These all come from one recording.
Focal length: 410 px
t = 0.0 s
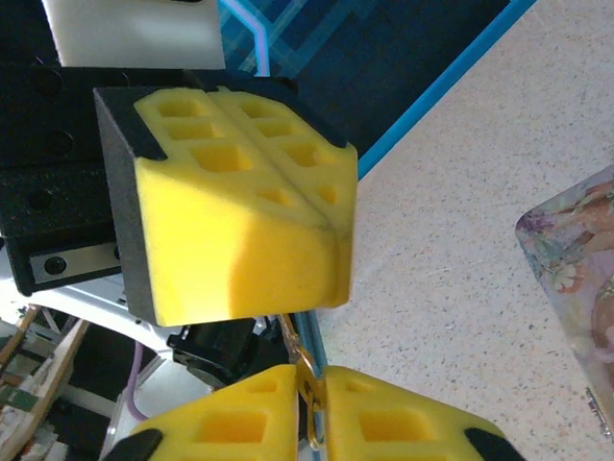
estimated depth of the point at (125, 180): 8 cm
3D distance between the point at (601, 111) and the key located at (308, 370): 41 cm
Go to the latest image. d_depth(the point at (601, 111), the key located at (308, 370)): 28 cm
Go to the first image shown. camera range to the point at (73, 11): 11 cm
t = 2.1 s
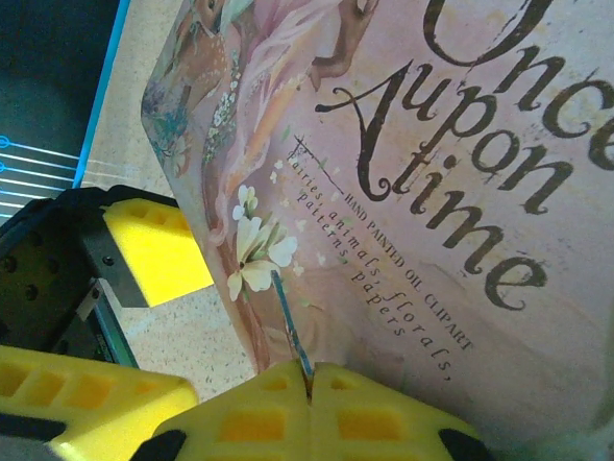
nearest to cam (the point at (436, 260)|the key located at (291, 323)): the point at (436, 260)
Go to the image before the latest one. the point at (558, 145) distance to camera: 39 cm
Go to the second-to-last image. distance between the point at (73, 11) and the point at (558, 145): 41 cm
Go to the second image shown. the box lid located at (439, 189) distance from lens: 8 cm
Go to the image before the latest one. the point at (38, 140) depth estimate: 10 cm
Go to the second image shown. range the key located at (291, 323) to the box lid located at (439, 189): 5 cm
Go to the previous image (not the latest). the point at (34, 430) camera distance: 166 cm
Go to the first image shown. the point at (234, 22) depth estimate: 60 cm
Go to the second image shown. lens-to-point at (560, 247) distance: 7 cm
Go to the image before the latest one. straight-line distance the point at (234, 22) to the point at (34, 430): 186 cm
